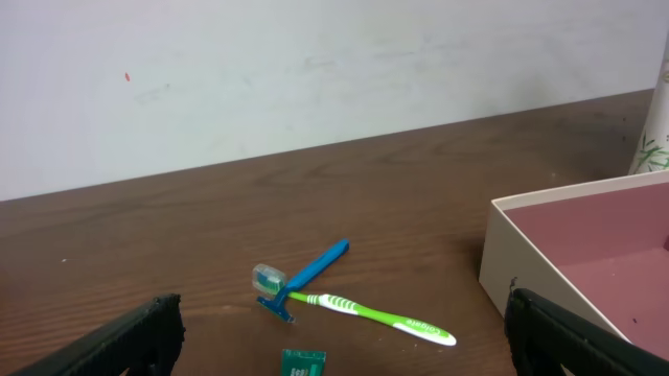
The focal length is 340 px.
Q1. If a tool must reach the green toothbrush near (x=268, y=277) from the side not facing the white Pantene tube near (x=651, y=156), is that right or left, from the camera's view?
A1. left

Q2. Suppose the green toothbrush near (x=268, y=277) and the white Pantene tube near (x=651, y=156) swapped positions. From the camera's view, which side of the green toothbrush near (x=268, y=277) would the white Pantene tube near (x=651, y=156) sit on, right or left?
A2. left

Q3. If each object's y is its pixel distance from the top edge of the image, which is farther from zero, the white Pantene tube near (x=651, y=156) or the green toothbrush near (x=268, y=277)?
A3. the green toothbrush

